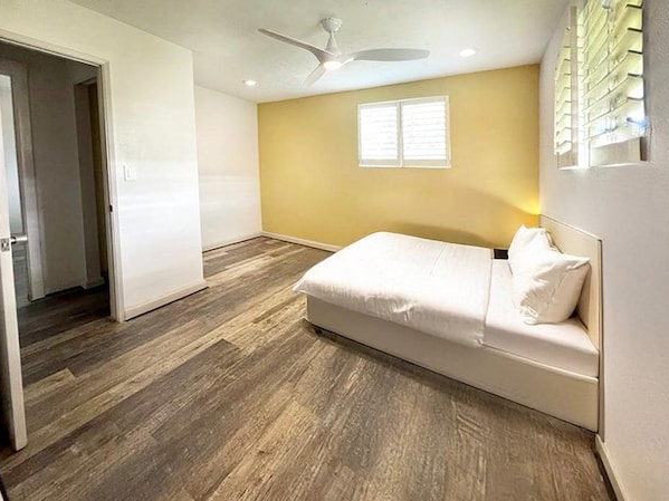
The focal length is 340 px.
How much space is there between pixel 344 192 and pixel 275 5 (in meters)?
3.01

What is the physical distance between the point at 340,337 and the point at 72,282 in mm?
3169

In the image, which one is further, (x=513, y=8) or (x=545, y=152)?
(x=545, y=152)

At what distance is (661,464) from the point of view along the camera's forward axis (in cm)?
106

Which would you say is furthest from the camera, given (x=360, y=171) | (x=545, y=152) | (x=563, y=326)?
(x=360, y=171)

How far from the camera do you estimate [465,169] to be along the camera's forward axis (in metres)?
4.15

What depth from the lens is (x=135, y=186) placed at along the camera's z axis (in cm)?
295

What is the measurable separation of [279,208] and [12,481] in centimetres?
498

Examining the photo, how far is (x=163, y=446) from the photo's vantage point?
1.61 metres

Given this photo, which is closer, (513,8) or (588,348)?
(588,348)

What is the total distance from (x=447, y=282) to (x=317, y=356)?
1073 mm

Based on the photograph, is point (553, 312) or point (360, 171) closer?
point (553, 312)

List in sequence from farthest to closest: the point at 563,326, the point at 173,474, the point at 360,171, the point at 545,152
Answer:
the point at 360,171, the point at 545,152, the point at 563,326, the point at 173,474

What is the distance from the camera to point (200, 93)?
4.97 meters

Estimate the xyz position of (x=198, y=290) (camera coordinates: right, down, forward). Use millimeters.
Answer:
(-1458, 430, 3633)

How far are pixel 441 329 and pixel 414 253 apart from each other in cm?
138

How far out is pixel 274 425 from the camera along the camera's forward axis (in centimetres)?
175

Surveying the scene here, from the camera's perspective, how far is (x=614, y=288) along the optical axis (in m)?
1.47

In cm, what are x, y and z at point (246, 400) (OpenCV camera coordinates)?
(-51, 86, 195)

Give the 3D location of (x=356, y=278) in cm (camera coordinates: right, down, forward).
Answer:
(17, 21, 255)

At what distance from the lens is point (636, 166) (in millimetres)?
1255

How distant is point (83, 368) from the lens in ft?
7.35

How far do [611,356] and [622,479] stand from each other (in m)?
0.47
